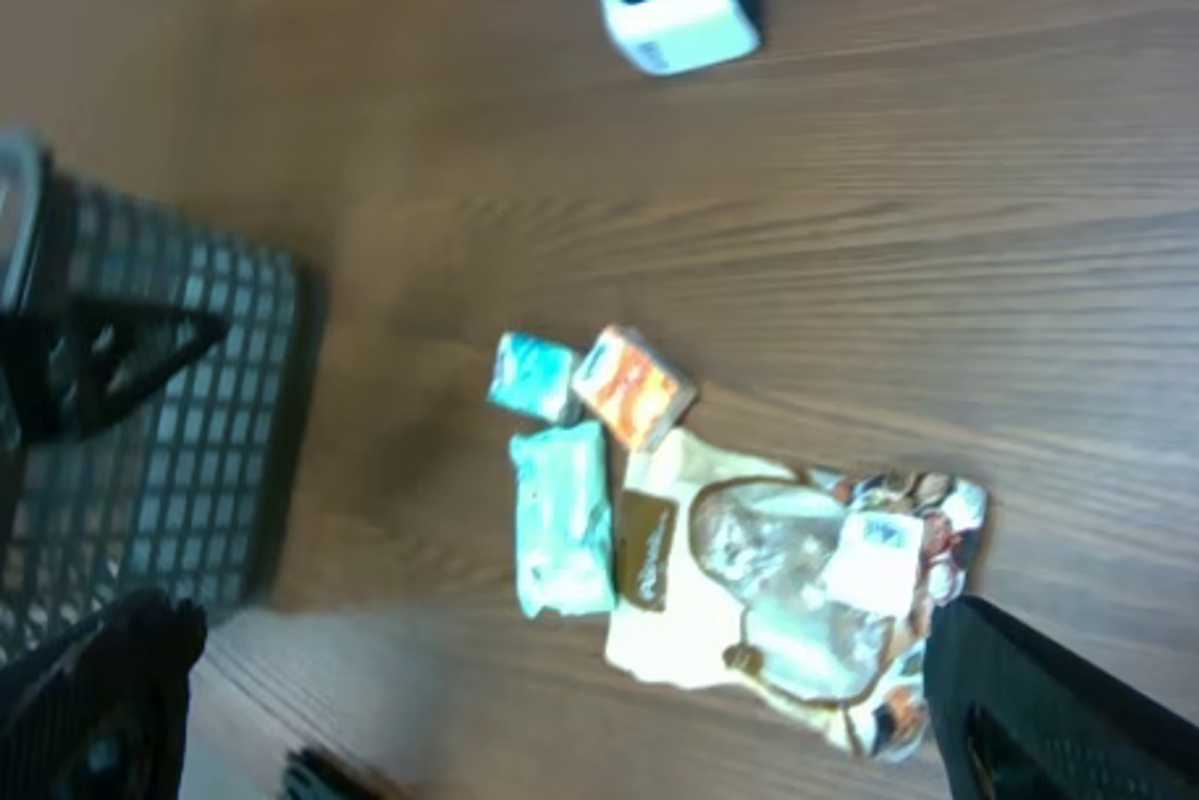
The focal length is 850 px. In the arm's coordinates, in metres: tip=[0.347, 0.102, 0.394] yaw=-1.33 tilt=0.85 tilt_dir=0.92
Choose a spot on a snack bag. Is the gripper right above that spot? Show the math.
Snack bag: pixel (791, 565)
Going straight down, the gripper lands at: (1061, 525)
Offset right in the picture ≈ -0.133 m
Offset up in the picture ≈ -0.024 m
Picture right, in the arm's axes = (cos(yaw), sin(yaw)) = (cos(-1.33), sin(-1.33)) = (0.238, -0.971)
Picture up, in the arm's axes = (-sin(yaw), cos(yaw)) = (0.971, 0.238)
Move = offset right × picture right + offset up × picture up = -0.133 × (0.238, -0.971) + (-0.024) × (0.971, 0.238) = (-0.055, 0.123) m
New position = tip + move = (0.347, 0.102) + (-0.055, 0.123) = (0.292, 0.225) m
Length of the move = √((-0.055)² + 0.123²) = 0.135 m
Lined up (within 0.02 m)? 0.135 ≥ 0.02, so no
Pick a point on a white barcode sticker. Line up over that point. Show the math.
White barcode sticker: pixel (874, 562)
Going straight down, the gripper lands at: (1061, 525)
Offset right in the picture ≈ -0.084 m
Offset up in the picture ≈ -0.020 m
Picture right, in the arm's axes = (cos(yaw), sin(yaw)) = (cos(-1.33), sin(-1.33)) = (0.238, -0.971)
Picture up, in the arm's axes = (-sin(yaw), cos(yaw)) = (0.971, 0.238)
Move = offset right × picture right + offset up × picture up = -0.084 × (0.238, -0.971) + (-0.020) × (0.971, 0.238) = (-0.039, 0.077) m
New position = tip + move = (0.347, 0.102) + (-0.039, 0.077) = (0.308, 0.179) m
Length of the move = √((-0.039)² + 0.077²) = 0.086 m
Lined up before the move (within 0.02 m)? 0.086 ≥ 0.02, so no
